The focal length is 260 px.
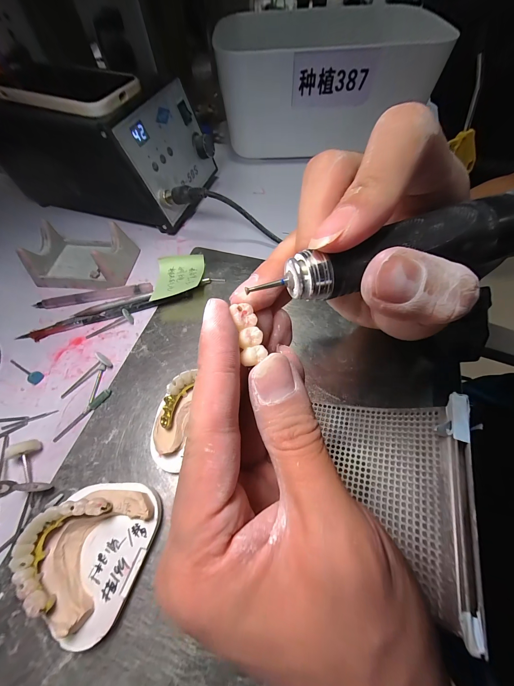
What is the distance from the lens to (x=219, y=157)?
40.8cm

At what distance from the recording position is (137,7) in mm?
334

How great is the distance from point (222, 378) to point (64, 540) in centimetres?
17.6

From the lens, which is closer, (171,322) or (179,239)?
(171,322)

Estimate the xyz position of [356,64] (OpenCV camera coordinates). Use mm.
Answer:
(118, -331, 304)

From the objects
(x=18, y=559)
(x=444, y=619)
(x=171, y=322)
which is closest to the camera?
(x=444, y=619)

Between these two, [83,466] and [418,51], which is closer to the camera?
[83,466]

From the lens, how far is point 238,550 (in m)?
0.074

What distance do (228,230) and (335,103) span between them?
0.732 feet

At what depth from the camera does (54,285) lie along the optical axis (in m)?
0.287

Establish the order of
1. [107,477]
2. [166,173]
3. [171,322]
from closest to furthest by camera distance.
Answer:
[107,477]
[171,322]
[166,173]

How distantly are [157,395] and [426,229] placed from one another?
212 millimetres

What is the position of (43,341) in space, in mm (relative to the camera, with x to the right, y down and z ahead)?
(-209, -2, 251)

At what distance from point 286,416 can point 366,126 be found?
473 millimetres

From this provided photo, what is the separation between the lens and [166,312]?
26.7 cm

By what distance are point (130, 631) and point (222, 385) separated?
18.1 cm

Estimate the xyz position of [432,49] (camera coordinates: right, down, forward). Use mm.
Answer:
(205, -343, 299)

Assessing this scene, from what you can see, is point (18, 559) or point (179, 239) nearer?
point (18, 559)

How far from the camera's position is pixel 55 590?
0.147 meters

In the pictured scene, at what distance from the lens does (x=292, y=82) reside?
0.313 metres

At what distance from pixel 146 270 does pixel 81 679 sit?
0.311 meters

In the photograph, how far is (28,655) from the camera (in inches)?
5.80

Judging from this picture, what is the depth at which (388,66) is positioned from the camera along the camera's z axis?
0.307 meters
